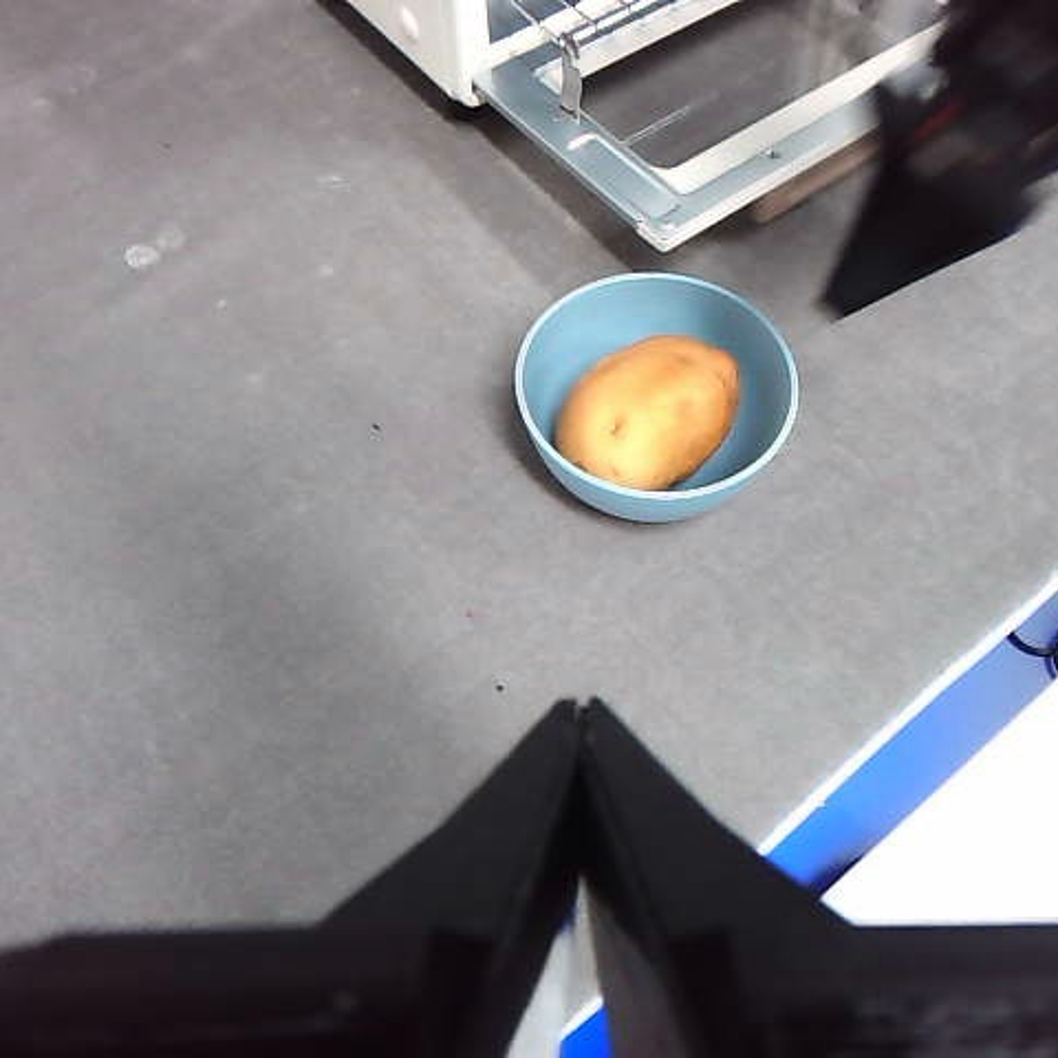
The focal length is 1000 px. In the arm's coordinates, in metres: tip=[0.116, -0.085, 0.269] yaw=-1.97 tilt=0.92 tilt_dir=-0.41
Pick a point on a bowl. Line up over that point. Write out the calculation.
Bowl: pixel (655, 503)
Where the gripper would land: (578, 1031)
Gap right in the picture ~ 0.032 m
Gap up in the picture ~ 0.191 m
Picture right, in the arm's axes = (cos(yaw), sin(yaw)) = (cos(-1.97), sin(-1.97)) = (-0.389, -0.921)
Picture up, in the arm's axes = (-sin(yaw), cos(yaw)) = (0.921, -0.389)
Move = gap right * picture right + gap up * picture up = 0.032 * (-0.389, -0.921) + 0.191 * (0.921, -0.389) = (0.163, -0.104) m
Goal = tip + move = (0.116, -0.085) + (0.163, -0.104) = (0.279, -0.189) m
Length of the move = sqrt(0.163**2 + (-0.104)**2) = 0.193 m
Lined up already (within 0.02 m)? 0.193 >= 0.02, so no
